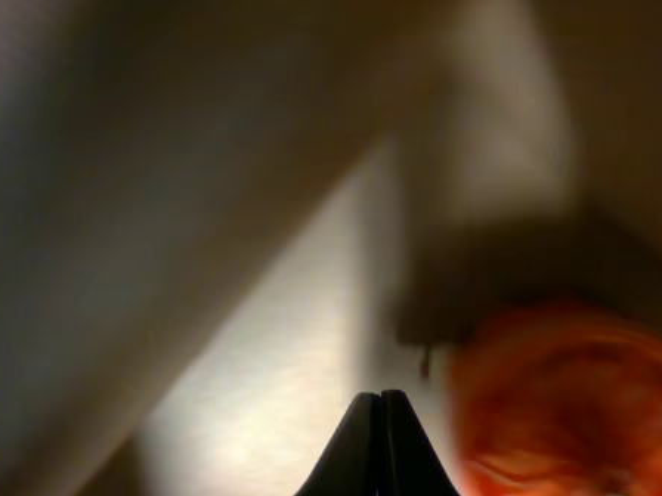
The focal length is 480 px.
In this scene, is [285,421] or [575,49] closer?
[575,49]

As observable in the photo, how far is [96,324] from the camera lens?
125mm

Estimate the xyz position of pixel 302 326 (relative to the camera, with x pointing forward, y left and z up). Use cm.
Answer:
(11.8, 0.7, -1.9)

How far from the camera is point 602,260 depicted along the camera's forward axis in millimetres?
105

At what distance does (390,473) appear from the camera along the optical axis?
63mm

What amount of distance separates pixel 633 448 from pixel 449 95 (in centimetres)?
8.1

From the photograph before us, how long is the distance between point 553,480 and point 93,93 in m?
0.128

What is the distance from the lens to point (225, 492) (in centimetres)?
12.9

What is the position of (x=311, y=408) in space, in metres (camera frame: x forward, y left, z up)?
(0.122, 0.005, -0.041)

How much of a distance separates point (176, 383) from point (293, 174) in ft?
0.200

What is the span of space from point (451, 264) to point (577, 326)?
1.20 inches

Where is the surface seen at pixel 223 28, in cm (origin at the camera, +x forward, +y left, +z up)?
(10.8, 2.3, 4.8)

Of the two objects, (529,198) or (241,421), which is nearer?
(529,198)

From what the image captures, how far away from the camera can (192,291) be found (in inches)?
4.75

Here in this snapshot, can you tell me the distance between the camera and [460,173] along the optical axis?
0.106 meters

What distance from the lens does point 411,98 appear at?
105 mm

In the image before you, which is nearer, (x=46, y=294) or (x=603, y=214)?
(x=603, y=214)

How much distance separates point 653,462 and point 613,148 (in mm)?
66

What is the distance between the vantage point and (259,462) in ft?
0.416

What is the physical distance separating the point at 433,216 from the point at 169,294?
0.067 metres

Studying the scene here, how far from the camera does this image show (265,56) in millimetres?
107
